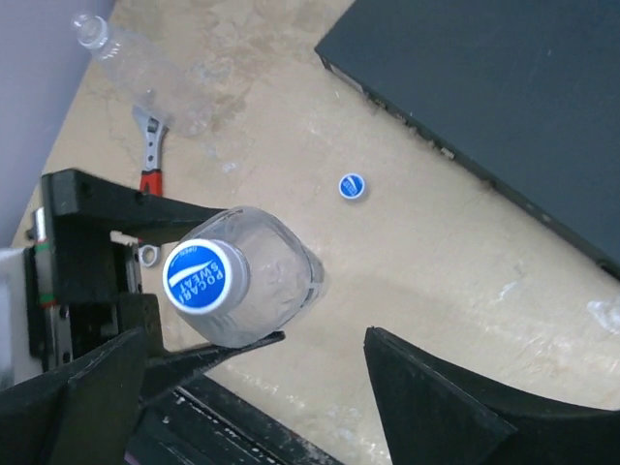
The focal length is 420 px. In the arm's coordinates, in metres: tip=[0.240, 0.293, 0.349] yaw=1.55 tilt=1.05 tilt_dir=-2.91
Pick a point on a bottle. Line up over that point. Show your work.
Bottle: at (244, 276)
Where the gripper would land: (380, 346)
Gap right in the picture ~ -0.009 m
Gap up in the picture ~ 0.025 m
Picture right, in the arm's axes = (cos(yaw), sin(yaw)) = (cos(1.55), sin(1.55)) = (0.021, 1.000)
Picture up, in the arm's axes = (-sin(yaw), cos(yaw)) = (-1.000, 0.021)
Move = gap right * picture right + gap up * picture up = -0.009 * (0.021, 1.000) + 0.025 * (-1.000, 0.021) = (-0.025, -0.008) m
Target = tip + move = (0.240, 0.293) + (-0.025, -0.008) = (0.215, 0.285) m
Length of the move = sqrt((-0.025)**2 + (-0.008)**2) = 0.026 m
Lined up before moving (within 0.02 m)? 0.026 >= 0.02, so no
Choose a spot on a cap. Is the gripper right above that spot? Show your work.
Cap: at (207, 265)
Where the gripper would land: (380, 346)
Gap right in the picture ~ -0.018 m
Gap up in the picture ~ 0.028 m
Picture right, in the arm's axes = (cos(yaw), sin(yaw)) = (cos(1.55), sin(1.55)) = (0.021, 1.000)
Picture up, in the arm's axes = (-sin(yaw), cos(yaw)) = (-1.000, 0.021)
Move = gap right * picture right + gap up * picture up = -0.018 * (0.021, 1.000) + 0.028 * (-1.000, 0.021) = (-0.028, -0.017) m
Target = tip + move = (0.240, 0.293) + (-0.028, -0.017) = (0.212, 0.276) m
Length of the move = sqrt((-0.028)**2 + (-0.017)**2) = 0.033 m
Lined up (within 0.02 m)? 0.033 >= 0.02, so no
